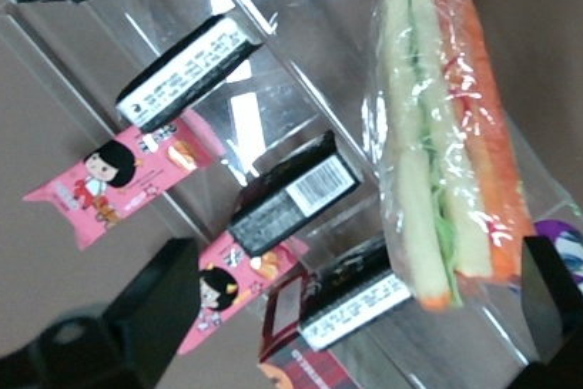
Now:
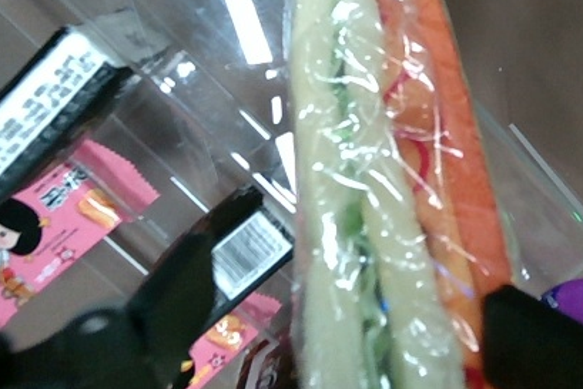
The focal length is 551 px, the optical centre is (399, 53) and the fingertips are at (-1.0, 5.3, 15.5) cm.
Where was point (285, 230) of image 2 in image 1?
[351, 170]
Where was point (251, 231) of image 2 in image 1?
[327, 169]
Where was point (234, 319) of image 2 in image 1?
[274, 256]
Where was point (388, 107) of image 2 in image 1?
[445, 75]
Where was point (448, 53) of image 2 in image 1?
[481, 49]
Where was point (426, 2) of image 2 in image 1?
[468, 17]
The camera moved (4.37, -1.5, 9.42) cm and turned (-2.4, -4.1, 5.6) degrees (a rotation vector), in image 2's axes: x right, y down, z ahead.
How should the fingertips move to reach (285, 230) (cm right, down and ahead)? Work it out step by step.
Match in image 1: (351, 170)
Lens distortion: small
Corrected for the turn = (351, 170) rotated by (2.4, 4.1, -5.6) degrees = (401, 148)
Parallax in x = 401 - 285 = 116 px
Pixels from centre = 401 - 399 = 2 px
Depth = (focal length × move right - pixels from centre × move ahead) / parallax = (551 × 4.37 - 2 × 9.42) / 116 = (2407.87 - 18.84) / 116 = 2389.03 / 116 = 20.6 cm
Right of the camera = (x - centre x) × depth / focal length = (285 - 399) × 20.6 / 551 = -4.3 cm
Down from the camera = (y - centre y) × depth / focal length = (230 - 53) × 20.6 / 551 = 6.6 cm
Offset = (right, down, depth) - fingertips = (-4.3, 6.6, 20.6) - (-1.0, 5.3, 15.5) = (-3.3, 1.3, 5.1) cm
Would closing now pinch that exact spot? no
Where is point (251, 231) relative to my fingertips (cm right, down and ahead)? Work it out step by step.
Match in image 1: (327, 169)
Lens distortion: small
Corrected for the turn = (327, 169) rotated by (2.4, 4.1, -5.6) degrees = (378, 149)
Parallax in x = 378 - 251 = 127 px
Pixels from centre = 378 - 399 = -21 px
Depth = (focal length × move right - pixels from centre × move ahead) / parallax = (551 × 4.37 - (-21) × 9.42) / 127 = (2407.87 - (-197.82)) / 127 = 2605.69 / 127 = 20.5 cm
Right of the camera = (x - centre x) × depth / focal length = (251 - 399) × 20.5 / 551 = -5.5 cm
Down from the camera = (y - centre y) × depth / focal length = (231 - 53) × 20.5 / 551 = 6.6 cm
Offset = (right, down, depth) - fingertips = (-5.5, 6.6, 20.5) - (-1.0, 5.3, 15.5) = (-4.5, 1.3, 5.0) cm
Would closing now pinch that exact spot? no
